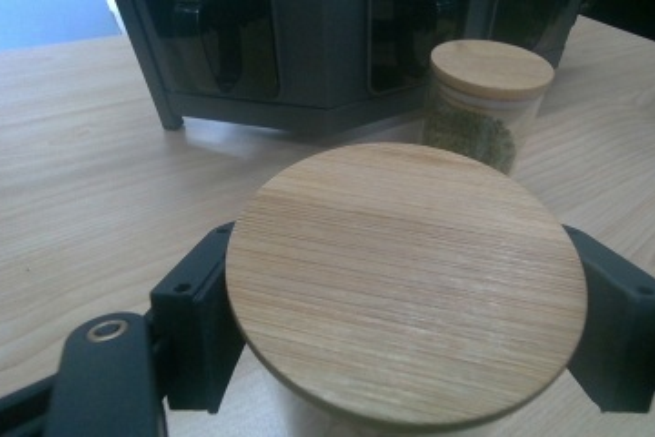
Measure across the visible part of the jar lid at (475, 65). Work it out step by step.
Actual size ≈ 6.4 cm
Edges: (431, 57), (550, 81)
Size in pixels = √((550 − 431)² + (81 − 57)²) = 121 px
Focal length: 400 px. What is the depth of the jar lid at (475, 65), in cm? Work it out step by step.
Depth = focal length × actual size / size in pixels = 400 × 6.4 / 121 = 21.2 cm
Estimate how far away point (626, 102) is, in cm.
37.5
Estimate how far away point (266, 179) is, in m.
0.273
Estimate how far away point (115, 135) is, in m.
0.304
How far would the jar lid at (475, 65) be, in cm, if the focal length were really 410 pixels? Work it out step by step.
Depth = focal length × actual size / size in pixels = 410 × 6.4 / 121 = 21.7 cm
